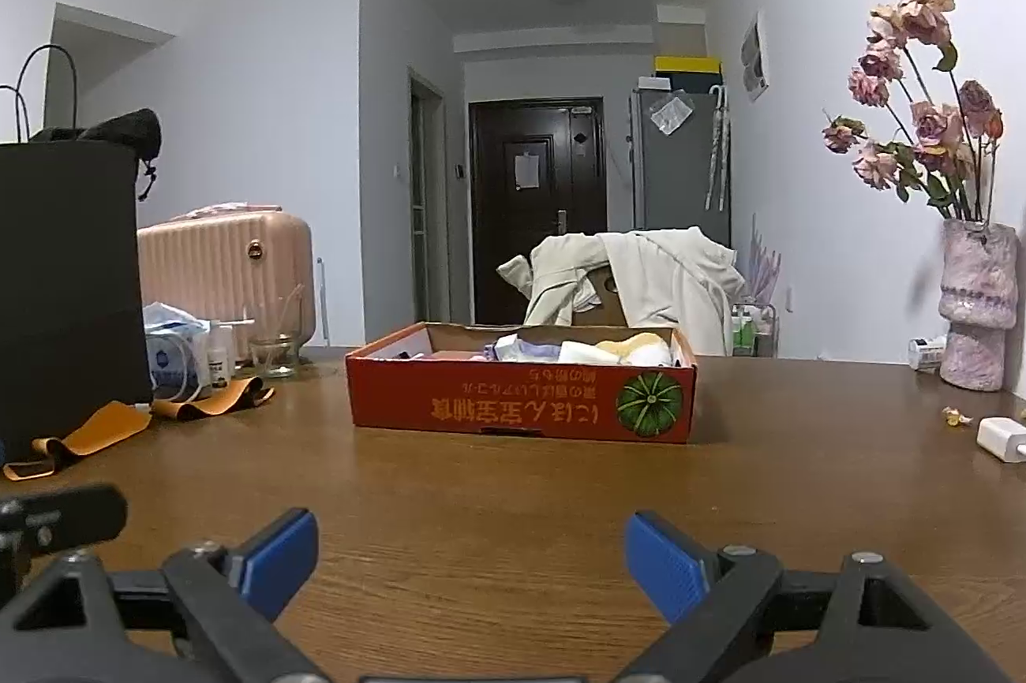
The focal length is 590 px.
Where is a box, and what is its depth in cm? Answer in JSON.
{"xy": [597, 403], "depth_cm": 50.4}
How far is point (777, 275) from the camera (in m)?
2.064
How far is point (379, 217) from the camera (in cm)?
326.1
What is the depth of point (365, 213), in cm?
307.1
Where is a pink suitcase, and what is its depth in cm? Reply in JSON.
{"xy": [234, 261], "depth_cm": 82.0}
